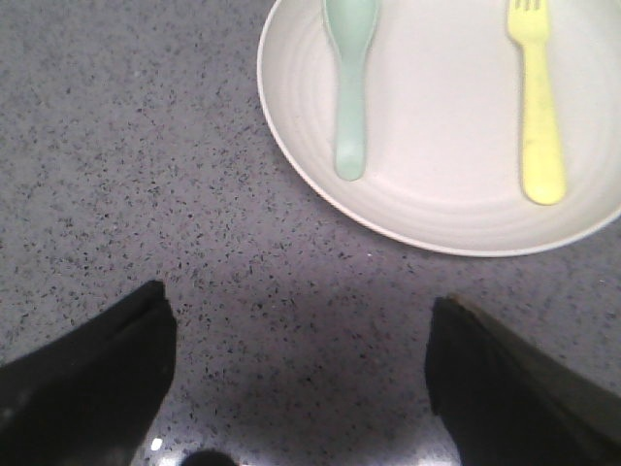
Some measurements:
**Distance of the plate at 437,209 from the lens? Use a full sentence.**
The plate at 437,209 appears at a camera distance of 10.3 in.

**From the camera's point of view, is pixel 199,29 more than 20 in away?**
no

**How far from the camera would you say the fork at 539,108 is? Use a full sentence.**
Relative to the camera, the fork at 539,108 sits at a depth of 10.8 in.

**How much distance separates the camera from pixel 278,161? Tell me briefly.**
In camera coordinates, pixel 278,161 has a depth of 11.0 in.

**Quick one: depth of pixel 542,359? Tell me briefly.**
The camera is separated from pixel 542,359 by 3.2 in.

**In this picture, how far from the camera is pixel 428,112? Tell me briefly.**
The range from the camera to pixel 428,112 is 11.4 in.

**Estimate the distance from the camera to the grey-green spoon at 349,78. Use a full sentence.**
The camera is separated from the grey-green spoon at 349,78 by 11.3 in.

**Are the camera and pixel 193,283 more than 14 in apart?**
no

